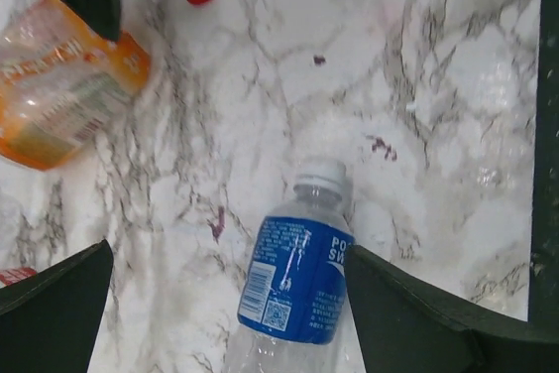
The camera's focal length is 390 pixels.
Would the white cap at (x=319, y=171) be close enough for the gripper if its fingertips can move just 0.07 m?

No

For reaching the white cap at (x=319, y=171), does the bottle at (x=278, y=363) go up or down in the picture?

up

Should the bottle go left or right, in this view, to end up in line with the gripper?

left

